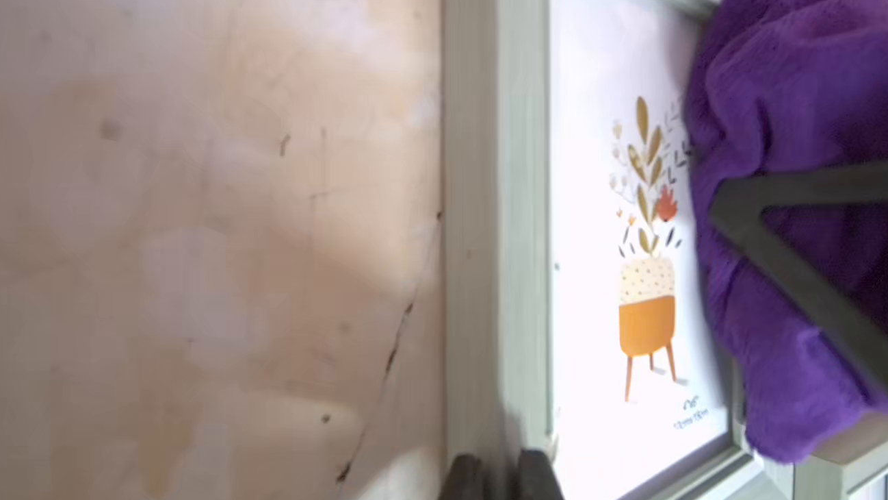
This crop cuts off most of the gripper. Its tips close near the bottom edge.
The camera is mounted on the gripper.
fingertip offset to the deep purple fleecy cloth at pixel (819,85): Right 9.1 centimeters; up 6.1 centimeters; forward 6.8 centimeters.
